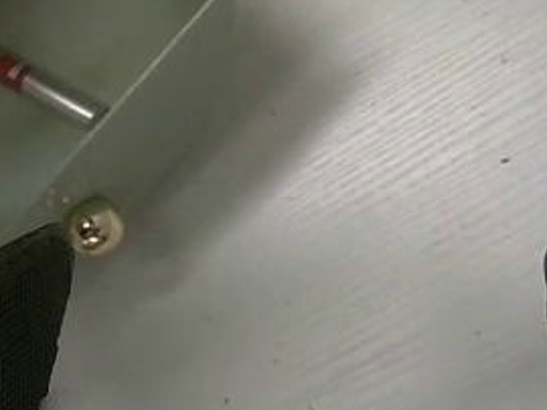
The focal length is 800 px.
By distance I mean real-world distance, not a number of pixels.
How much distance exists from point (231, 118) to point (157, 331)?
0.10 metres

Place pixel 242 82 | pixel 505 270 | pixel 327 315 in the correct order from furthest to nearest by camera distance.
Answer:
pixel 242 82, pixel 327 315, pixel 505 270

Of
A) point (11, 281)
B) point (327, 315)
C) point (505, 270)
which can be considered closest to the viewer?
point (11, 281)

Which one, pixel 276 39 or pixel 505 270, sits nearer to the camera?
pixel 505 270

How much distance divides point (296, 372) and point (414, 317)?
54 mm

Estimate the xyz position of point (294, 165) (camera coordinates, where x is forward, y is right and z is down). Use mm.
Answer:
(337, 10, -17)

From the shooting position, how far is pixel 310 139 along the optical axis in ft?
1.10

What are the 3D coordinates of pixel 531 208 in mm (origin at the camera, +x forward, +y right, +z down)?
(298, 99, 1)

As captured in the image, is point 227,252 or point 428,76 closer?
point 428,76

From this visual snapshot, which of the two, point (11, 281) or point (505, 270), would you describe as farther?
point (505, 270)

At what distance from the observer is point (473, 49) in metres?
0.31

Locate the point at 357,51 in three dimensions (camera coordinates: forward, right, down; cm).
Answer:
(33.1, 3.6, -6.5)

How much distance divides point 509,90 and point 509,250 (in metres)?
0.06

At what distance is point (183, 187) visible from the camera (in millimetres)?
357

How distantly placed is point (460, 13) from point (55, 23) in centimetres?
18.2

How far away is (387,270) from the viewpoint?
12.49 inches

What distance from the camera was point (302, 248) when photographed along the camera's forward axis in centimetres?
33.2

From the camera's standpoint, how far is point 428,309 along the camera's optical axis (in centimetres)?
31.0

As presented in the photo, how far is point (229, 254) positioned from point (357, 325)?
0.06 meters

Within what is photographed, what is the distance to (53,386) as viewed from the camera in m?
0.37

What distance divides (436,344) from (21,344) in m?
0.21

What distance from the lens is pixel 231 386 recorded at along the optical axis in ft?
1.11

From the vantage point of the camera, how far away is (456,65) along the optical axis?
31.4cm
